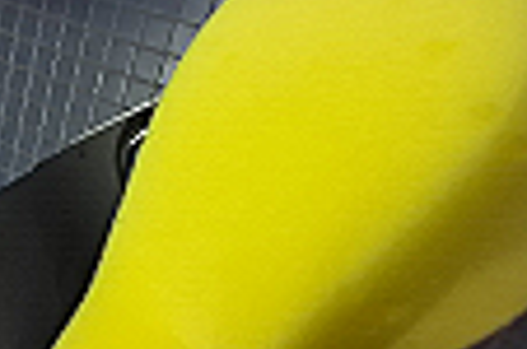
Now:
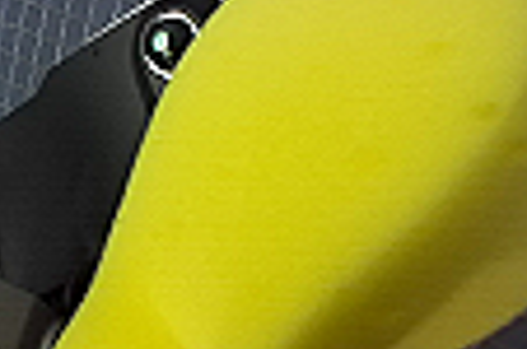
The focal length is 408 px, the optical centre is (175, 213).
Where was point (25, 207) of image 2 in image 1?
[15, 285]
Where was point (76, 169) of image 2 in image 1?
[65, 257]
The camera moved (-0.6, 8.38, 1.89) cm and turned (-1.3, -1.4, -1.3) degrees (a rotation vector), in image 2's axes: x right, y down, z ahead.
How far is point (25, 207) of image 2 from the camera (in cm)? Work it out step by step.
Same point in image 1: (15, 285)
Lens distortion: small
Corrected for the turn = (15, 285) rotated by (1.3, 1.4, 1.3) degrees = (25, 271)
Parallax in y = 271 - 207 = 64 px
Pixels from centre = 271 - 213 = 58 px
Depth = (focal length * move down - pixels from centre * move ahead) / parallax = (408 * 8.38 - 58 * 1.89) / 64 = (3419.04 - 109.62) / 64 = 3309.42 / 64 = 51.7 cm
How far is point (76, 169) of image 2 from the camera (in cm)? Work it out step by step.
Same point in image 1: (65, 257)
Lens distortion: small
Corrected for the turn = (65, 257) rotated by (1.3, 1.4, 1.3) degrees = (75, 245)
Parallax in y = 245 - 169 = 76 px
Pixels from centre = 245 - 213 = 32 px
Depth = (focal length * move down - pixels from centre * move ahead) / parallax = (408 * 8.38 - 32 * 1.89) / 76 = (3419.04 - 60.48) / 76 = 3358.56 / 76 = 44.2 cm
